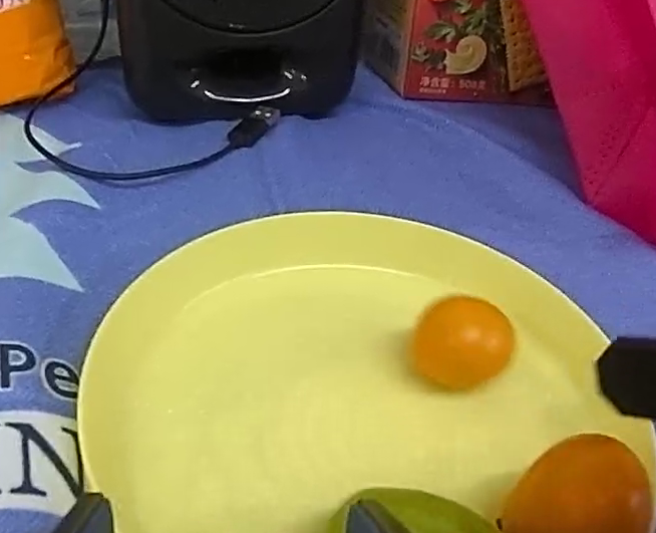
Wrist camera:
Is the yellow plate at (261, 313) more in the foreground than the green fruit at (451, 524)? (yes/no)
No

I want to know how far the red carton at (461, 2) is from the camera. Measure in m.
~0.390 m

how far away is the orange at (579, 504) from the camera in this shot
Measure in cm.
~17.8 cm

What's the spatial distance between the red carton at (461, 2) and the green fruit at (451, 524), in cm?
~30.3 cm

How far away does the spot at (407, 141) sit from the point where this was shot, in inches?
~14.8 in

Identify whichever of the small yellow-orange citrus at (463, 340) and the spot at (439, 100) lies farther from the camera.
The spot at (439, 100)

